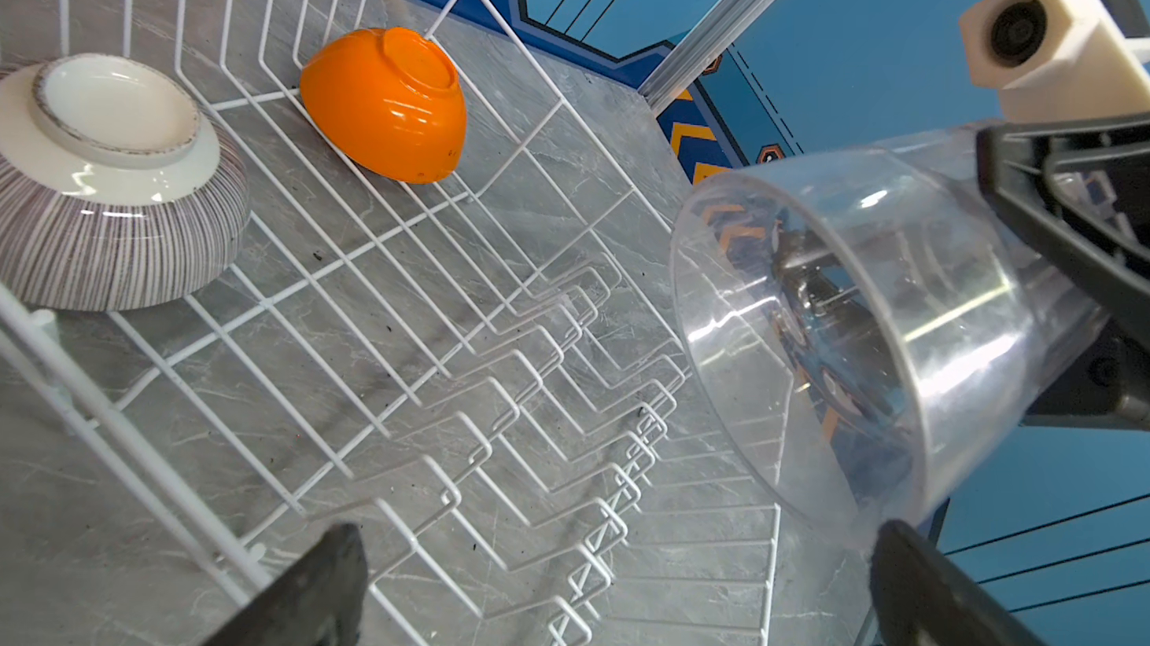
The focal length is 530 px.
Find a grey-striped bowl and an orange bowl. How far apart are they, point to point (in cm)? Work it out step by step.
Grey-striped bowl: at (82, 214), depth ≈ 20.0 cm
Orange bowl: at (386, 107), depth ≈ 34.7 cm
Gap across the image ≈ 9.0 cm
Depth gap = 34.7 - 20.0 = 14.7 cm
Total distance = √(gap across the image² + depth gap²) = √(9.0² + 14.7²) = 17.2 cm
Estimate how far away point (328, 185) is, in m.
0.363
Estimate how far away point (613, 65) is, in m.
0.852
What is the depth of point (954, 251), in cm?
10.6
